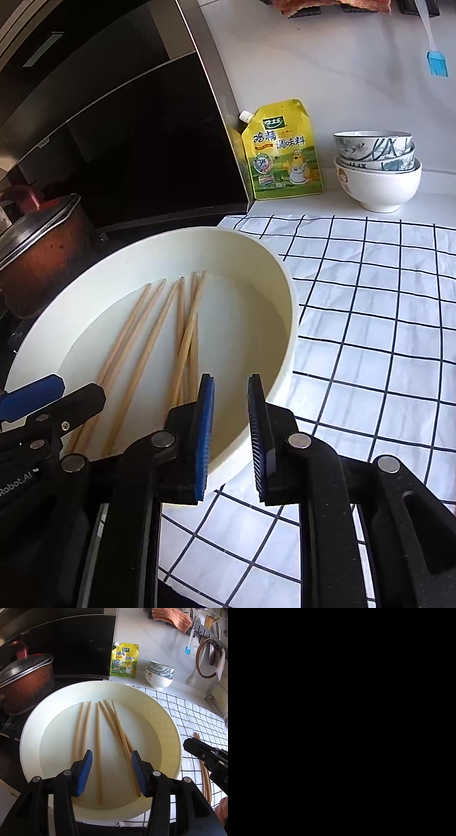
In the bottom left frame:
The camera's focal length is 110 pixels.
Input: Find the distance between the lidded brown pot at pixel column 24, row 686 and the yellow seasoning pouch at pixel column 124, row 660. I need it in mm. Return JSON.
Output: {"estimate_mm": 433}
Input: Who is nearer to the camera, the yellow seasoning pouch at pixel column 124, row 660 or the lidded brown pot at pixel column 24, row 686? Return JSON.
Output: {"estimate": "lidded brown pot"}
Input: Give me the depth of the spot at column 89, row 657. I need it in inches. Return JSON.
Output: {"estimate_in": 15.4}
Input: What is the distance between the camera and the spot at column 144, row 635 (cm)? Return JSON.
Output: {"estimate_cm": 36.3}
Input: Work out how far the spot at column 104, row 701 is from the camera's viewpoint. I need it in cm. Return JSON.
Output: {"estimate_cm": 29.1}
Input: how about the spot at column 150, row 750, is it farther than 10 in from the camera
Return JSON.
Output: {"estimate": false}
